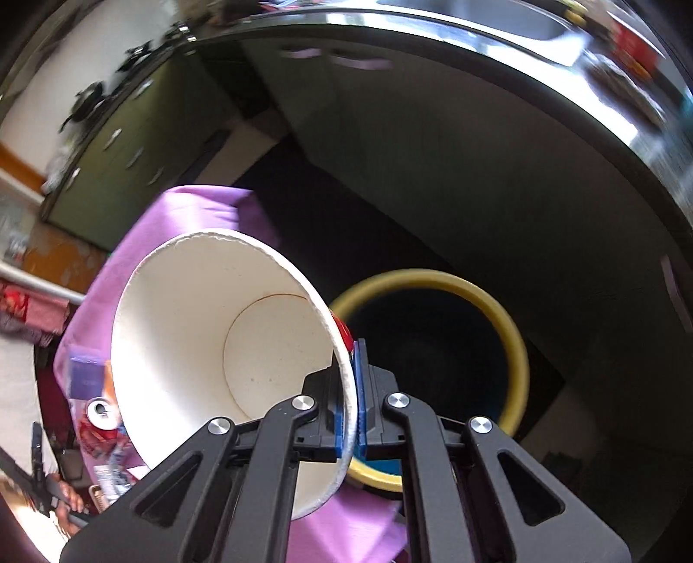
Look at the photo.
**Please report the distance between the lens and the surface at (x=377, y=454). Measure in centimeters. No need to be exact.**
7 cm

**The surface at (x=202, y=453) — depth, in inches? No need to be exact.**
2 in

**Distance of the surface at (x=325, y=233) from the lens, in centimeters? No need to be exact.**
103 cm

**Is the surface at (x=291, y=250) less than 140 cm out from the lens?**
Yes

